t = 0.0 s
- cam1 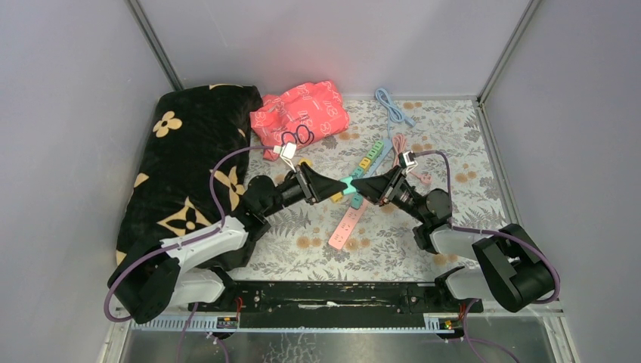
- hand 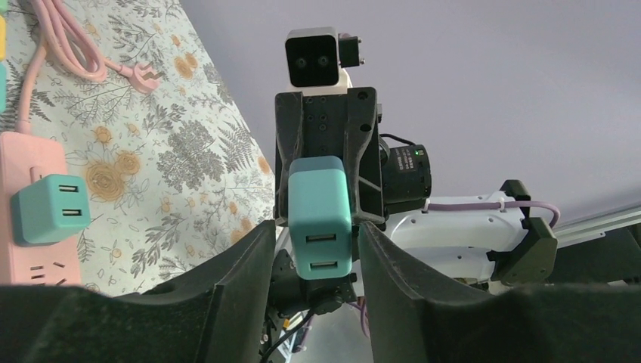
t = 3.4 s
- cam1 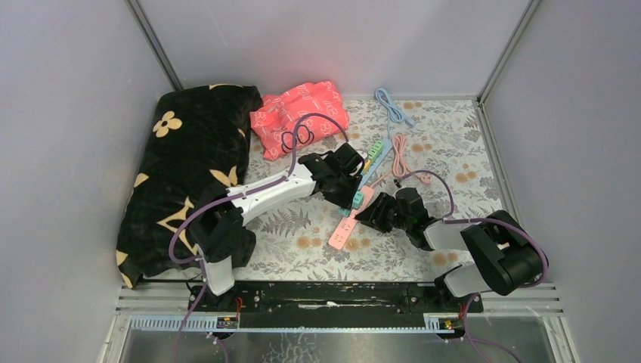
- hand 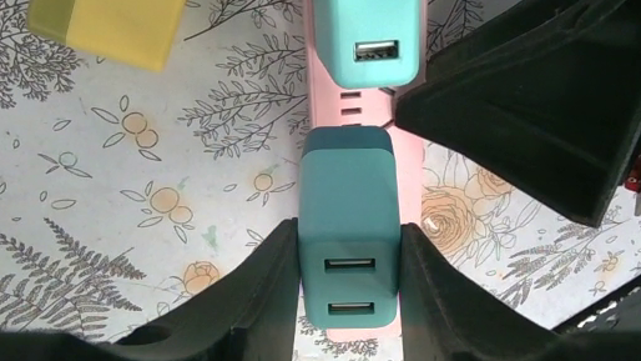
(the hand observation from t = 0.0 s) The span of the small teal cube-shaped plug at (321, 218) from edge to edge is twenty-five millimetres.
